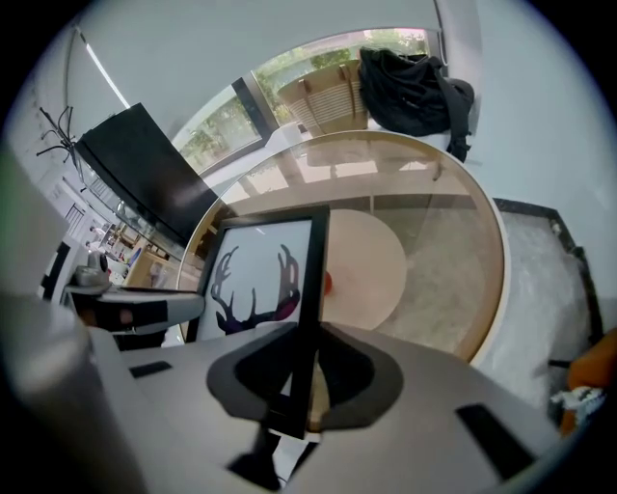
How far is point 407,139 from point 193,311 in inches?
18.75

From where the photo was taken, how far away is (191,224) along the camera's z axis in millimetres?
654

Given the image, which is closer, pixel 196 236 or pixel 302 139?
pixel 196 236

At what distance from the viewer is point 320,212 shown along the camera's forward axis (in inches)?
5.50

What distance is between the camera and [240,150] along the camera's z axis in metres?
0.81

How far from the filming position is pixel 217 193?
0.78m

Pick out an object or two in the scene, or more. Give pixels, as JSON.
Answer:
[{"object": "bag", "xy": [415, 78]}]

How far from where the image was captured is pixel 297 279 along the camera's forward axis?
4.88 inches

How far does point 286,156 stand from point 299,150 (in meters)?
0.04

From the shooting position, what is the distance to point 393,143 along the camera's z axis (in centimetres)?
27.6

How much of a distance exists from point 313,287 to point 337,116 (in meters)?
0.60

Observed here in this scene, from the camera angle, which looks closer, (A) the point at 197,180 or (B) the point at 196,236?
(B) the point at 196,236

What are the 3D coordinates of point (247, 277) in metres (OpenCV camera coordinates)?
(-0.062, 0.030, 0.137)

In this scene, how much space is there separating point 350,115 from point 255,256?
59.4 centimetres

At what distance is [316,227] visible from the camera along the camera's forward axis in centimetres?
13.5

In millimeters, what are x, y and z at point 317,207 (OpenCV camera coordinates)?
(8, -39, 142)

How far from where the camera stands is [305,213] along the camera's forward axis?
0.14 metres
